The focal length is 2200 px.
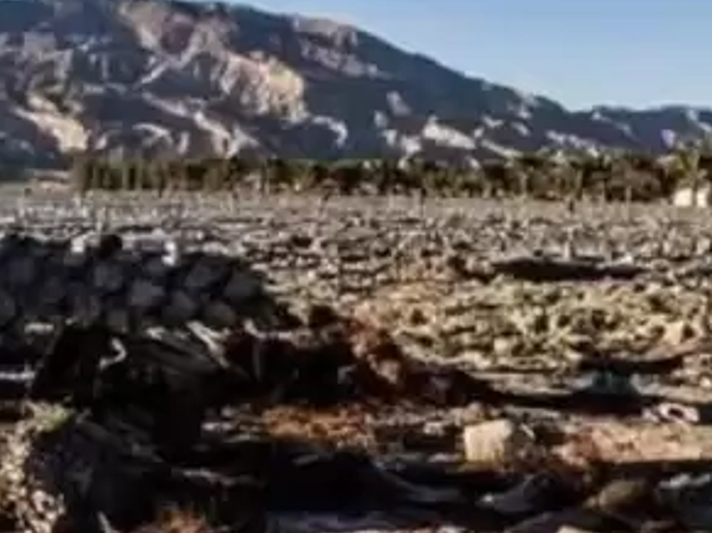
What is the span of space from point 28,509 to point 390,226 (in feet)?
181

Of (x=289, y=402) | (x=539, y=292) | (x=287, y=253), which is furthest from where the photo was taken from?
(x=287, y=253)

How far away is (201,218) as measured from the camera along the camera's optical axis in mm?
71148

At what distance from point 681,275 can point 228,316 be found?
825 inches

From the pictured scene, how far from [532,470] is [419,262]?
27.8m

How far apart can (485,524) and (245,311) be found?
7654mm

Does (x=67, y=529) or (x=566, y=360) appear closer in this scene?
(x=67, y=529)

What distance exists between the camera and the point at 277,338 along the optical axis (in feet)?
56.6

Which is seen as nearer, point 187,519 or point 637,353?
point 187,519

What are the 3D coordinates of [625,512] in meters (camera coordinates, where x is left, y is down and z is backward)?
(-1.42, 1.30, -11.53)

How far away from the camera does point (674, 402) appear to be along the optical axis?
16972 mm

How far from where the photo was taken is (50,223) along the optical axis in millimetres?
62915

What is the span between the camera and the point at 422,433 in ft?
48.8

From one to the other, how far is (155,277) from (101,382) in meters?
5.13

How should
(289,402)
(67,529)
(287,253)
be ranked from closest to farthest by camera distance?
(67,529) < (289,402) < (287,253)

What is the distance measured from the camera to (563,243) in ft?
174

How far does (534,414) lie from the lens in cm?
1629

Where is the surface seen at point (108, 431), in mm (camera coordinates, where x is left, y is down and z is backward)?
(1332, 894, -12079)

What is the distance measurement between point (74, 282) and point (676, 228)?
51243mm

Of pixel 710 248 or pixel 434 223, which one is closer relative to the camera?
pixel 710 248

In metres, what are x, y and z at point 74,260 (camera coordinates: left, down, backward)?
(2.43, -0.05, -19.33)

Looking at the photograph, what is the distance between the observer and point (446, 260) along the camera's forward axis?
135ft

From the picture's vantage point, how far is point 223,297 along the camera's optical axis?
18.9 meters
